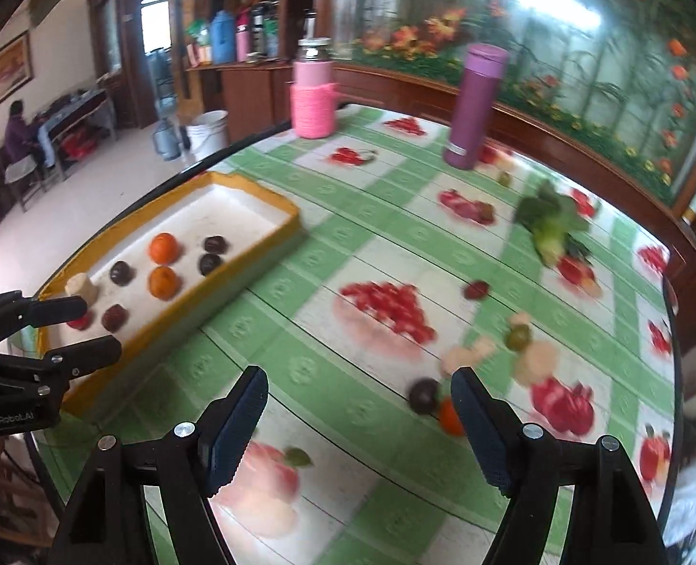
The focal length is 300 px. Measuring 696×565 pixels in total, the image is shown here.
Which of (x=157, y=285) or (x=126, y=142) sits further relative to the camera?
(x=126, y=142)

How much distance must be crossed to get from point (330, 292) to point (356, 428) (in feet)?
0.404

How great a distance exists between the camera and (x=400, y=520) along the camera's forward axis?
151mm

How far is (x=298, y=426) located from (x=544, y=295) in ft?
0.948

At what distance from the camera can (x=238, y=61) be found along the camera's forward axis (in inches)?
47.82

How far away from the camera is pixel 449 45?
0.883 m

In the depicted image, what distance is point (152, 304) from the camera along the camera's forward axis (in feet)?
0.813

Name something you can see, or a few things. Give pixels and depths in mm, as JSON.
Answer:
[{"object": "green checked tablecloth", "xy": [310, 355], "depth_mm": 230}, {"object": "small green fruit", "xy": [518, 337], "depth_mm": 229}, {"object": "dark purple fruit", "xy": [424, 394], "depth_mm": 195}, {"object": "purple flask", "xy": [474, 105], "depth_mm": 357}, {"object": "pink knitted jar", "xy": [313, 98], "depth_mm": 413}]

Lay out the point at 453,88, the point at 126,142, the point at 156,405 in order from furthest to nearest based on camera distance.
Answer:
the point at 126,142, the point at 453,88, the point at 156,405

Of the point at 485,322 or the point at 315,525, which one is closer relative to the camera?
the point at 315,525

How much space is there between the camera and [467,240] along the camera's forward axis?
1.073ft

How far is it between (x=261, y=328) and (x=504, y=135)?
3.828 feet

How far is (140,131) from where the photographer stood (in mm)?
2499

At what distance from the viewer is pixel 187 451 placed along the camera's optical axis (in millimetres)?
62

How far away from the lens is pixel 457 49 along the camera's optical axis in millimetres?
887

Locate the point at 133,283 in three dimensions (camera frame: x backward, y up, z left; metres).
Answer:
(-0.261, 0.000, 0.234)

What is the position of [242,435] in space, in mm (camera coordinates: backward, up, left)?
(-82, -49, 34)

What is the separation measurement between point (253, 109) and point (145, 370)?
1576mm
